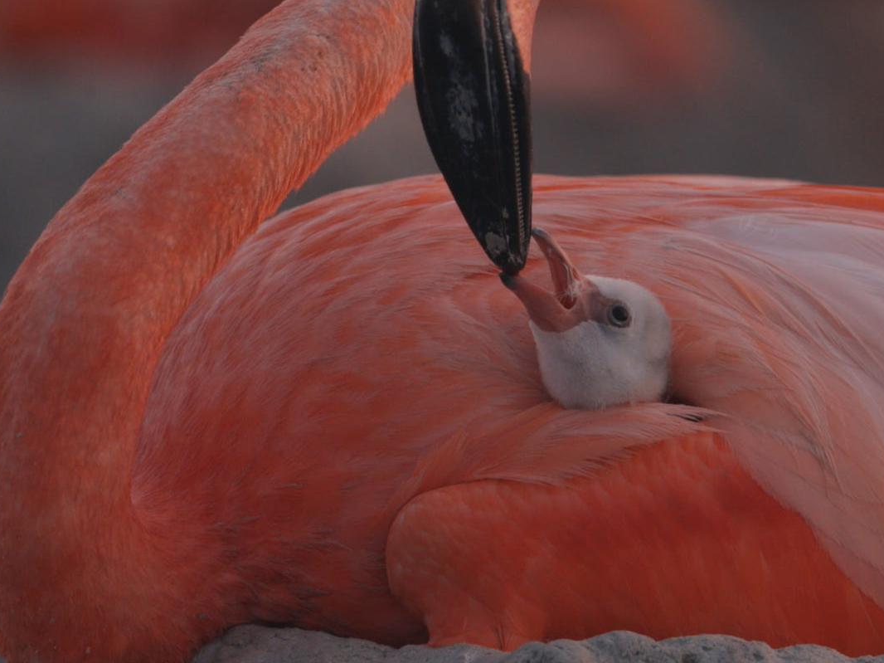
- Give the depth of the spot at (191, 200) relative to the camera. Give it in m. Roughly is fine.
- I'd estimate 0.50 m.
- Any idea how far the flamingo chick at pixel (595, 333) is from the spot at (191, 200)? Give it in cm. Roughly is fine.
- The distance is about 14 cm.
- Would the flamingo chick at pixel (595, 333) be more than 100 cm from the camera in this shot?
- nope
